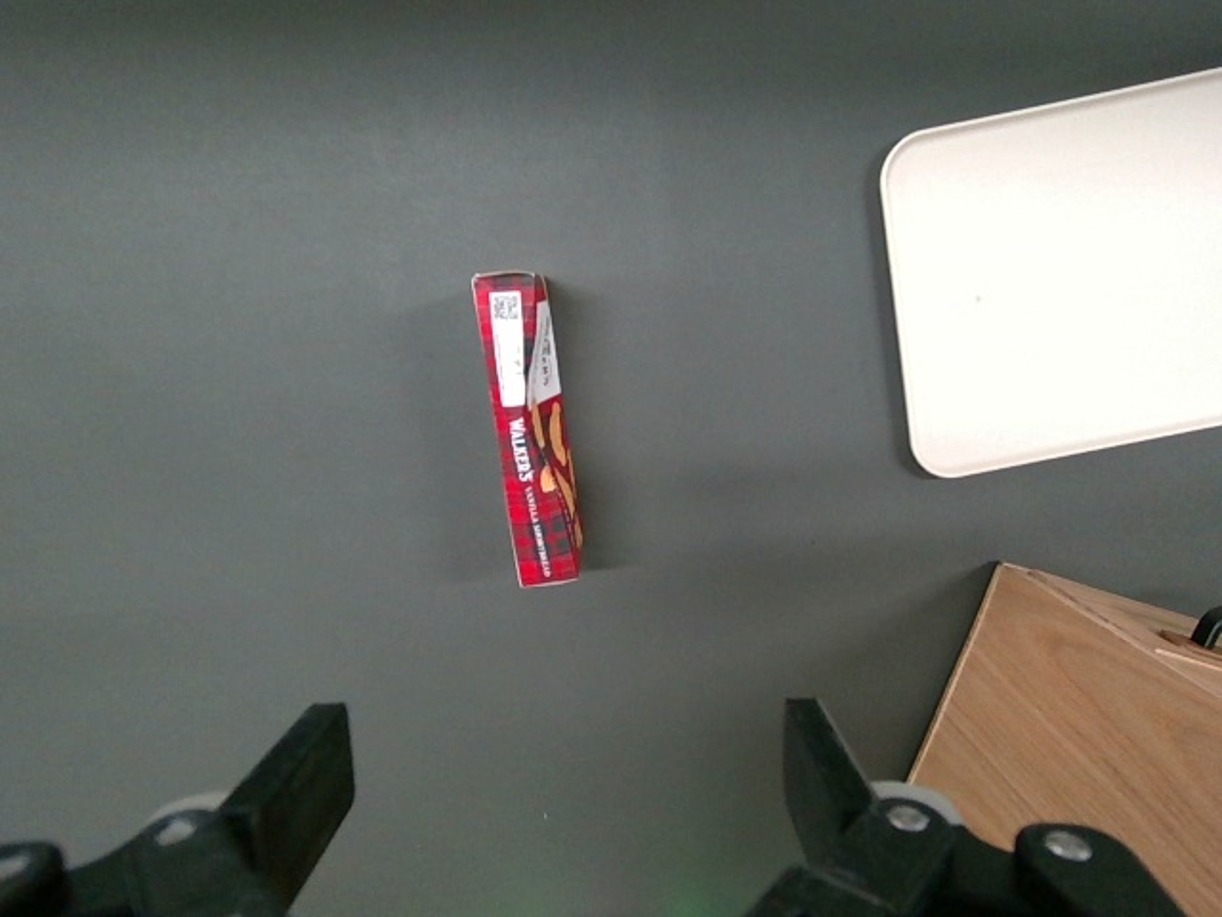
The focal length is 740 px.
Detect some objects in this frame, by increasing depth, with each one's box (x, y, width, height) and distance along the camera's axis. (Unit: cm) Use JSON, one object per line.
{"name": "red Walkers cookie box", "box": [472, 271, 110, 315], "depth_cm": 47.3}
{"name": "wooden box", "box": [909, 564, 313, 353], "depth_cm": 50.9}
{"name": "white plastic tray", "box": [880, 69, 342, 409], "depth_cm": 56.8}

